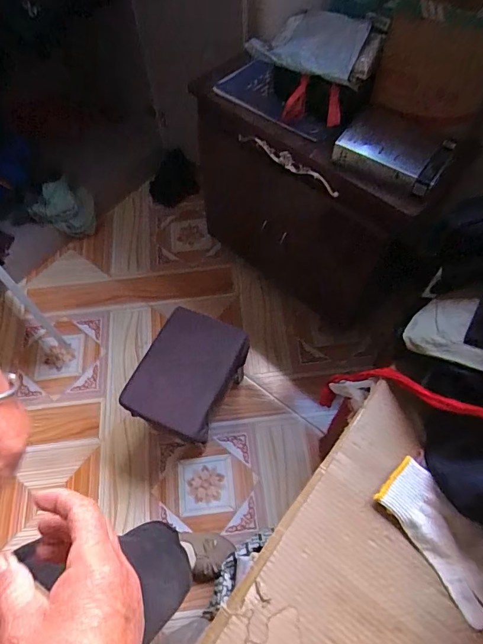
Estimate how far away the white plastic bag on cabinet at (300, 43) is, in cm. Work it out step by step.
Edges: (246, 42), (352, 72)
Real span ≈ 21.3 cm
Span in the image = √((352 − 246)² + (72 − 42)²) = 110 px
Focal length ≈ 420 px
Distance = focal length × real span ÷ span in the image = 420 × 21.3 ÷ 110 = 81.3 cm
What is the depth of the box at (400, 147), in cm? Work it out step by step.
Edges: (342, 131), (441, 173)
Real span ≈ 20.1 cm
Span in the image = √((441 − 342)² + (173 − 131)²) = 108 px
Distance = focal length × real span ÷ span in the image = 420 × 20.1 ÷ 108 = 78.2 cm
